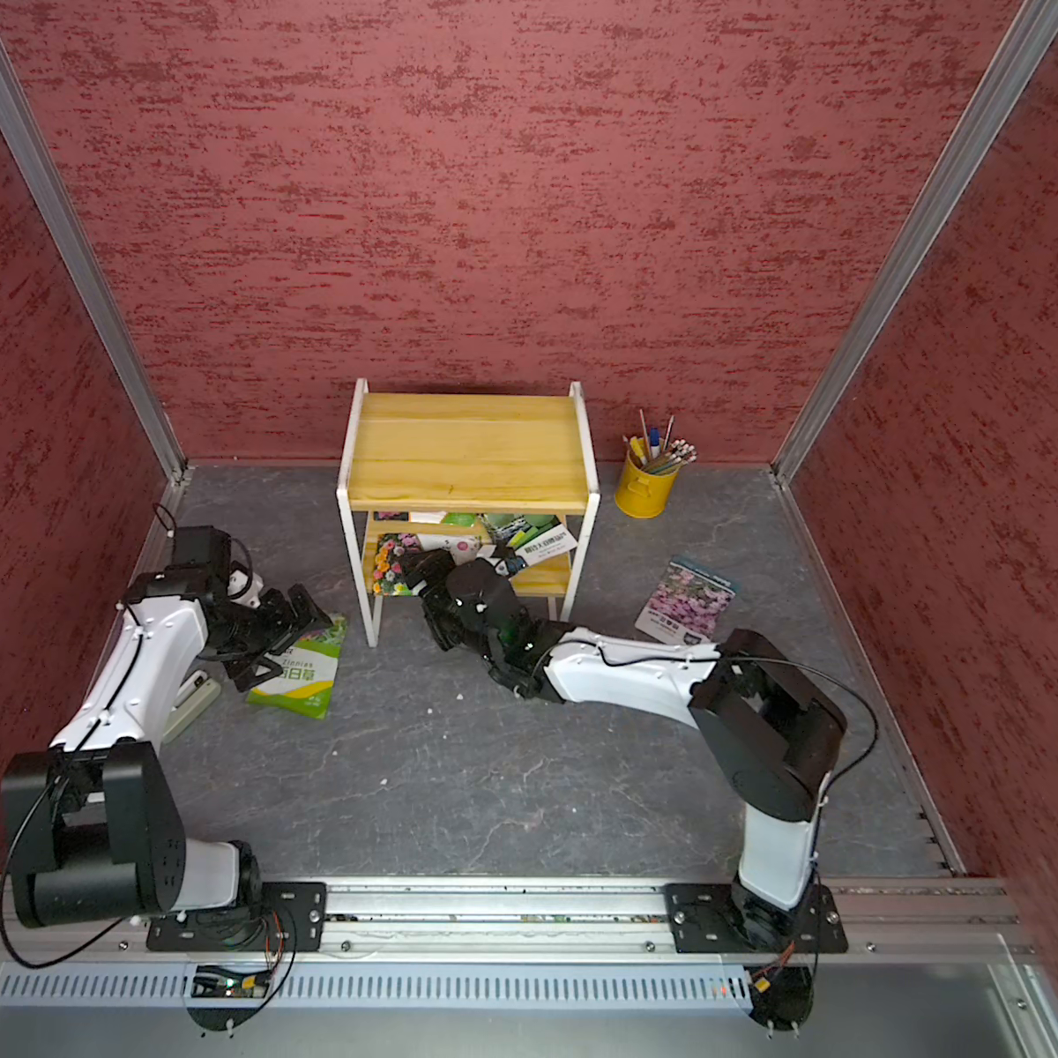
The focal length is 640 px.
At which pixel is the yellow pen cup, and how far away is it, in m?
(646, 486), 1.088 m
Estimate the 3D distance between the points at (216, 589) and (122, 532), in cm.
54.9
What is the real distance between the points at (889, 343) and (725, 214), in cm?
34.4
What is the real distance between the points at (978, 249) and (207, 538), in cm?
102.8
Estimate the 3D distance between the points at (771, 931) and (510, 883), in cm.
28.9
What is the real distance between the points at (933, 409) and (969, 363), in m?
0.08
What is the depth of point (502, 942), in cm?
74.3
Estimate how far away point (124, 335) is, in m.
1.03
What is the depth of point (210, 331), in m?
1.04
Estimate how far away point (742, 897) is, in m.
0.67
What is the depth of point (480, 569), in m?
0.71
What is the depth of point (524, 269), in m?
0.96
